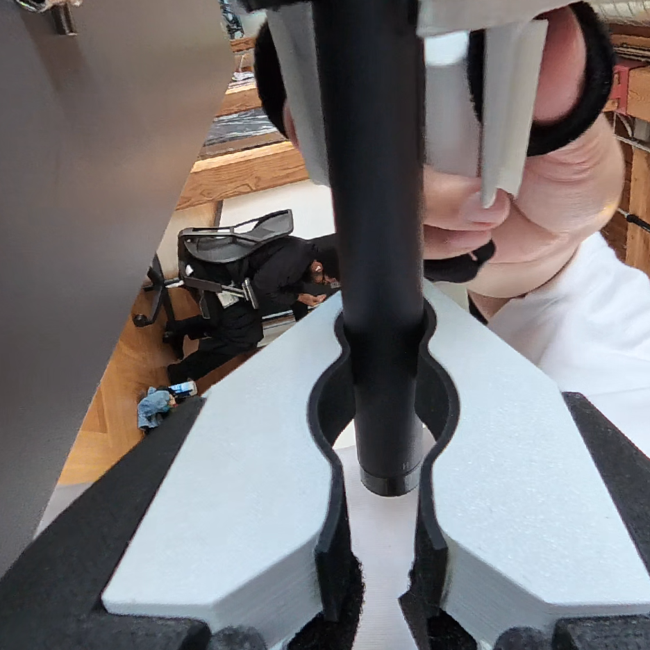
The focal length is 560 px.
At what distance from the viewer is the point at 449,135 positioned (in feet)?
0.51

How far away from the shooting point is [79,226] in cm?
18.9

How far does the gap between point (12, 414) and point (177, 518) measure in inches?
2.79

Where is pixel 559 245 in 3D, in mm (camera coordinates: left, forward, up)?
(-104, 232, 35)

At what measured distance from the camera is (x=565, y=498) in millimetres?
72

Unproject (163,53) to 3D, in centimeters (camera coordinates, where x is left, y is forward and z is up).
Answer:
(10.0, 38.7, 17.7)

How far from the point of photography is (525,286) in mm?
346

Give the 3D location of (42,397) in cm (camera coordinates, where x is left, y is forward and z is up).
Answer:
(6.5, 14.3, -1.7)

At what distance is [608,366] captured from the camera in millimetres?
324

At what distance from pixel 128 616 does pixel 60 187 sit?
15.0 centimetres

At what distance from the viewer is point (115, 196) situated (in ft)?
0.75

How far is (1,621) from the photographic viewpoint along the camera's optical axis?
67 millimetres

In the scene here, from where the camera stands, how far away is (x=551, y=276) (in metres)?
0.35

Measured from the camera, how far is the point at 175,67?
0.41m
